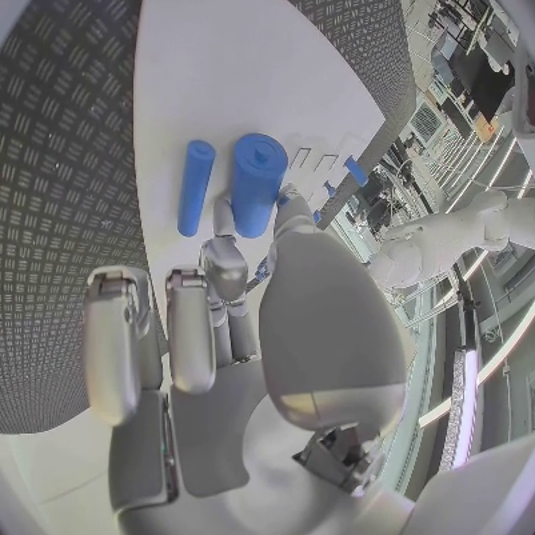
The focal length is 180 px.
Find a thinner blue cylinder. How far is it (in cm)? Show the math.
Location: (196, 187)
Opposite edges: (184, 234), (203, 142)
Size in pixels = √((203 - 184)² + (234 - 142)²) = 94 px
Actual size ≈ 4.6 cm
Depth = focal length · actual size / size in pixels = 180 · 4.6 / 94 = 8.8 cm
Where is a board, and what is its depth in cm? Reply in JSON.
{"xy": [242, 55], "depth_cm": 6.4}
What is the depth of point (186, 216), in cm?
9.7
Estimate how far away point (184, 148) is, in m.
0.083
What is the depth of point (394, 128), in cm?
36.0
